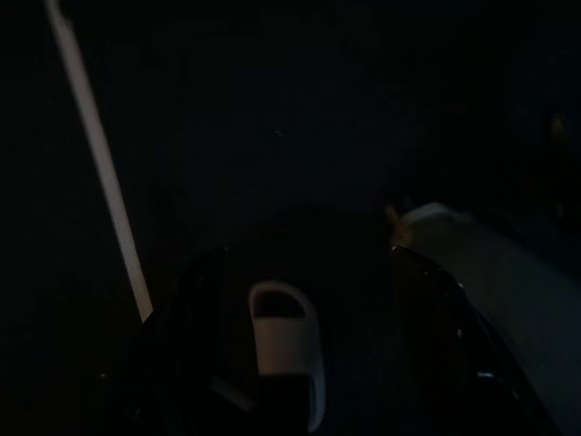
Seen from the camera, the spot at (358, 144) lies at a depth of 0.616 meters.
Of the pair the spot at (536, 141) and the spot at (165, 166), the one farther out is the spot at (165, 166).
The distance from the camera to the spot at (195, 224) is 0.676 meters.
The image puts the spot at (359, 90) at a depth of 0.610 meters.
